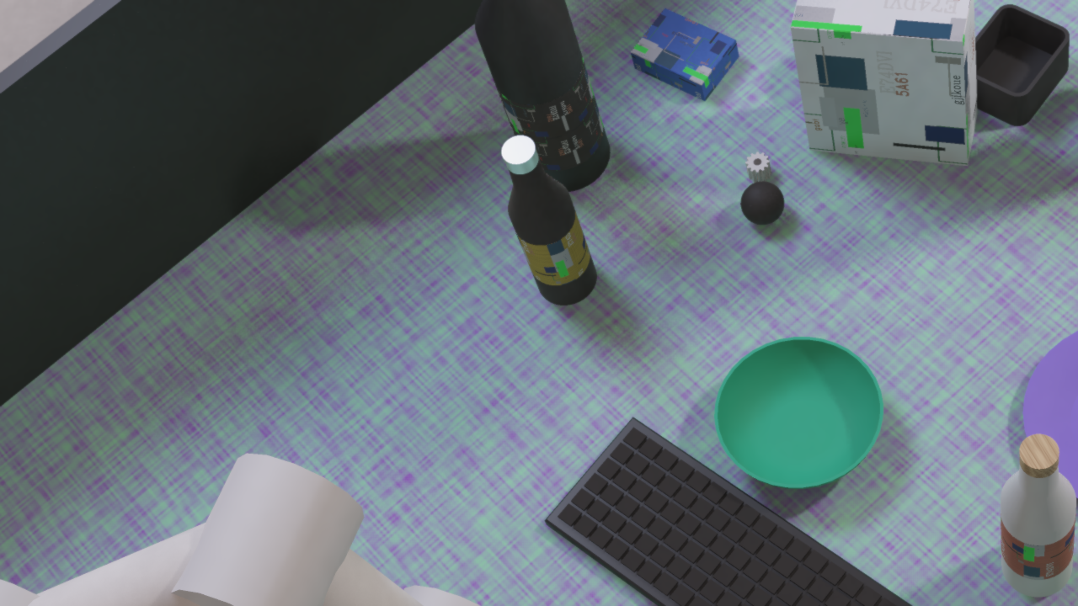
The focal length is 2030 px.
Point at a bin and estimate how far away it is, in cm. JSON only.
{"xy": [1018, 63], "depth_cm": 201.7}
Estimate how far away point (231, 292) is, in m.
2.076
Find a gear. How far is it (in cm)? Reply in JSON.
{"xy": [758, 167], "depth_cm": 199.6}
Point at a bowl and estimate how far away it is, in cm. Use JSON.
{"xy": [798, 412], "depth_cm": 187.6}
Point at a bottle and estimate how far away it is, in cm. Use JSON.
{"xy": [1037, 521], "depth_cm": 162.1}
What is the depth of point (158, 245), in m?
2.070
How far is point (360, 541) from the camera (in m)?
1.906
